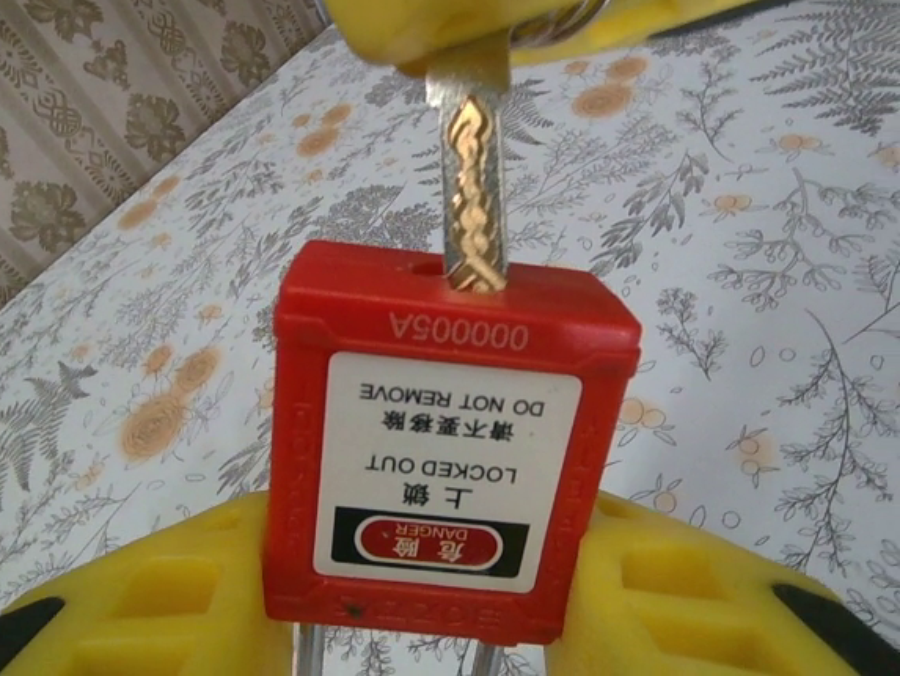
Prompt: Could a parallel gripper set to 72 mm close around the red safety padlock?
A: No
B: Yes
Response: B: Yes

